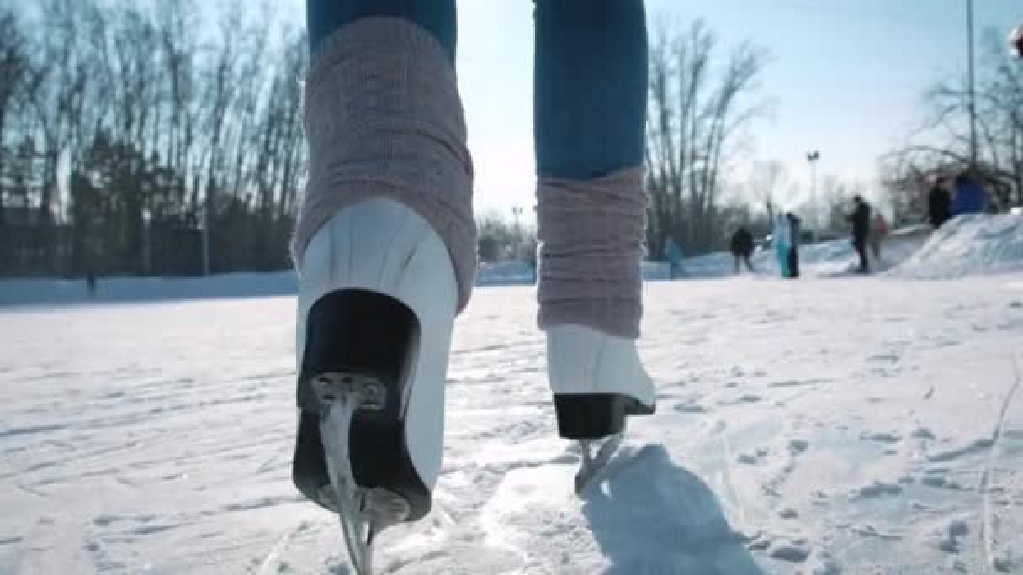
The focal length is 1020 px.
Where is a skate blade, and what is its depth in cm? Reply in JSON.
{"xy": [596, 459], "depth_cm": 98.4}
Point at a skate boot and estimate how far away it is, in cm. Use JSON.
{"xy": [596, 390], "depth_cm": 94.9}
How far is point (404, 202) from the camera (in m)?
0.718
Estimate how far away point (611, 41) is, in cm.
96.7
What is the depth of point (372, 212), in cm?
71.2
